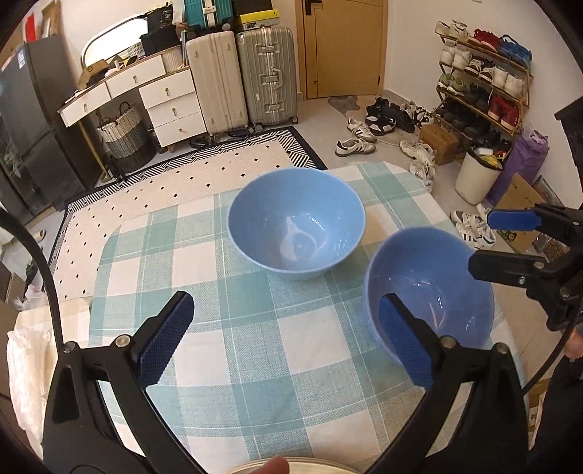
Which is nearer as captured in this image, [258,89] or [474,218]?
[474,218]

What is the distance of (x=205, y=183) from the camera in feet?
4.687

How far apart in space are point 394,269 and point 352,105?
7.938ft

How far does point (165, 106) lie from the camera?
1.390 m

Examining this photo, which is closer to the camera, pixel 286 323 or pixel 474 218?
pixel 286 323

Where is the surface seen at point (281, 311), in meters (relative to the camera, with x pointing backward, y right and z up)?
(-0.341, -0.006, -0.137)

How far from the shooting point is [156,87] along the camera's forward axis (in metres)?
1.231

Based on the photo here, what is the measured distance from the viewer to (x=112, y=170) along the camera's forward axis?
1.642 meters

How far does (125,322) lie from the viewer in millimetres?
325

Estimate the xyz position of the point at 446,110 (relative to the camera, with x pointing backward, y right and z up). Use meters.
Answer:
(-1.445, 1.494, 1.070)

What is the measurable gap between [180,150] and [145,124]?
1.569 feet

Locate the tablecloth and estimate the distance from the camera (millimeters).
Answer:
(255, 350), 302 millimeters

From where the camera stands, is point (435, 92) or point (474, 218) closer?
point (474, 218)

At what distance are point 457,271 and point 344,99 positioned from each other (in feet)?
8.542

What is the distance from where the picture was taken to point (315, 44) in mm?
1782

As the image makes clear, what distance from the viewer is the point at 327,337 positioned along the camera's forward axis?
12.12 inches

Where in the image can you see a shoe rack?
(481, 73)

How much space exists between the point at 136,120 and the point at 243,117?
97.3 centimetres

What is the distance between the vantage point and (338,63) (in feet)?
6.598
